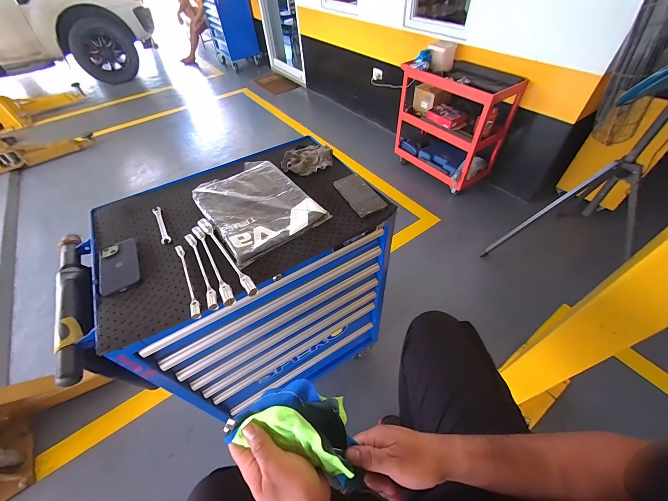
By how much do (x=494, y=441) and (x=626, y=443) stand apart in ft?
0.486

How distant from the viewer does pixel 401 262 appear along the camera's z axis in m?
2.174

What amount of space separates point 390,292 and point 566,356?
3.718ft

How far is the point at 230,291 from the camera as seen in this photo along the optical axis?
0.553 m

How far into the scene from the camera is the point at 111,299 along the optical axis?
0.566 meters

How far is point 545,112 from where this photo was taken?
1.710m

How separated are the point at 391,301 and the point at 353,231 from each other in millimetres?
1762

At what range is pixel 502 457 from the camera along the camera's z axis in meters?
0.328

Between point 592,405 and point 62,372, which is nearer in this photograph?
point 62,372

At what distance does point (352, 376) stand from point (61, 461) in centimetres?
131.9

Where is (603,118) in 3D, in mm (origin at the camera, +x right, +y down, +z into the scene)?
(999, -491, 1045)

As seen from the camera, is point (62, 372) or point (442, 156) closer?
point (62, 372)

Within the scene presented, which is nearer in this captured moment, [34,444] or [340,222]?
[340,222]

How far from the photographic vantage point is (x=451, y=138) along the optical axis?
193.5 cm

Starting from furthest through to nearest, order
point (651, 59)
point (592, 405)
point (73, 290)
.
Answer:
point (592, 405) > point (651, 59) > point (73, 290)

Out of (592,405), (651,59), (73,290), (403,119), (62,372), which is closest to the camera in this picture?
(62,372)

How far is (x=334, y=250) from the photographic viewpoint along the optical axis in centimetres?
66.1

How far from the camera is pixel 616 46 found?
1358 mm

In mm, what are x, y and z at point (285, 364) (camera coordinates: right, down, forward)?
(-172, 407, 1004)

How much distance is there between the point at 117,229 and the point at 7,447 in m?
1.333

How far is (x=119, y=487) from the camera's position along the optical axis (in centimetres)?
113.4

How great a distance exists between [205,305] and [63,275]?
0.392 meters

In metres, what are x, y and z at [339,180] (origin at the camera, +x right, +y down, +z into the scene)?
(0.014, -0.197, 0.789)
